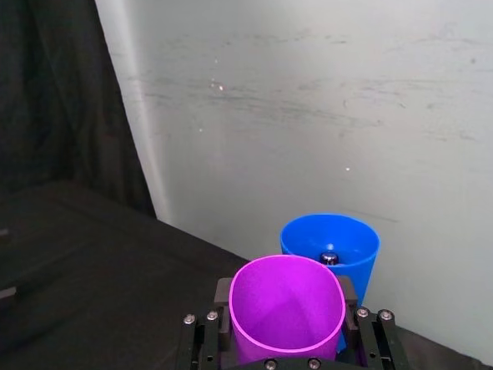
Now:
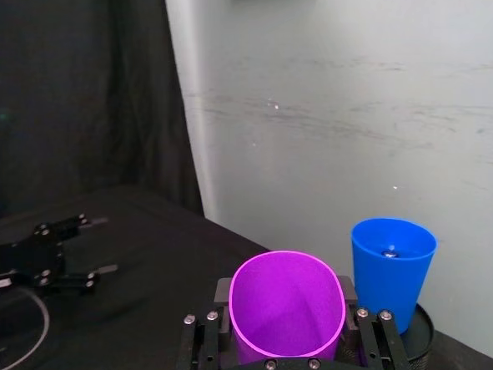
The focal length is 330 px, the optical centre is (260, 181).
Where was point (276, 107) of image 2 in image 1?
[220, 88]
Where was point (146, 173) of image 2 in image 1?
[83, 167]
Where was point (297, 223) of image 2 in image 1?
[251, 211]
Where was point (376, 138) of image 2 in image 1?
[326, 117]
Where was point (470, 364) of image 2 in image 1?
[423, 361]
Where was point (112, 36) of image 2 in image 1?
[21, 9]
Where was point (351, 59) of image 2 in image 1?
[295, 33]
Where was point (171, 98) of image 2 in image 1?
[104, 83]
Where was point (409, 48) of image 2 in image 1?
[354, 19]
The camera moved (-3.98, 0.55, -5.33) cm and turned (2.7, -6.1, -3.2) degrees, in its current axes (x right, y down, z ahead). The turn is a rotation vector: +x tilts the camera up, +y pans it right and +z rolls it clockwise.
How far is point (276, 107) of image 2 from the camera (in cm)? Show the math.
Same point in image 1: (220, 88)
Lens distortion: small
Corrected for the turn = (220, 88) rotated by (-2.7, 6.1, 3.2) degrees = (260, 104)
Disparity in x = 260 − 276 = -16 px
Pixels from centre = 260 − 260 = 0 px
Depth = (focal length × move right − pixels from centre × move ahead) / disparity = (330 × (-3.98) − 0 × (-5.33)) / (-16) = (-1313.4 − 0) / (-16) = -1313.4 / (-16) = 82.1 cm
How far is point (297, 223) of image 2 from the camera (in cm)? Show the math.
Same point in image 1: (251, 211)
Lens distortion: small
Corrected for the turn = (251, 211) rotated by (-2.7, 6.1, 3.2) degrees = (284, 227)
Disparity in x = 284 − 297 = -13 px
Pixels from centre = 284 − 260 = 24 px
Depth = (focal length × move right − pixels from centre × move ahead) / disparity = (330 × (-3.98) − 24 × (-5.33)) / (-13) = (-1313.4 − (-127.92)) / (-13) = -1185.48 / (-13) = 91.2 cm
